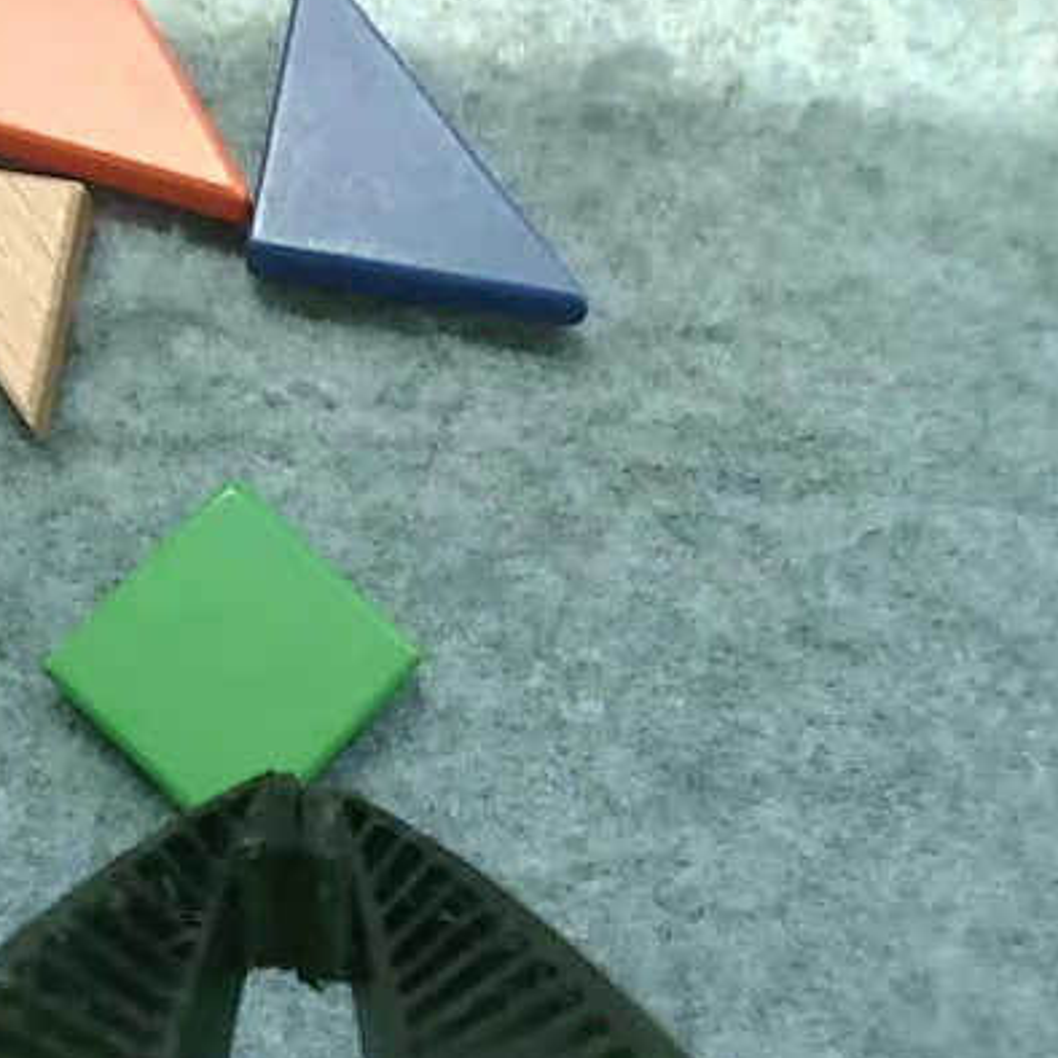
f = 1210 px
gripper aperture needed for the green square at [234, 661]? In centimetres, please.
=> ~3.5 cm.
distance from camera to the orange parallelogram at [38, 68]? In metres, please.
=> ~0.170 m.
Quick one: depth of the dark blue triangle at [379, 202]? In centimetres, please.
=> ~16.8 cm.
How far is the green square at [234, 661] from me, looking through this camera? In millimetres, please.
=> ~156 mm.
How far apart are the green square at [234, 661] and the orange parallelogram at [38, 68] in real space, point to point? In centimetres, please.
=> ~8.8 cm.
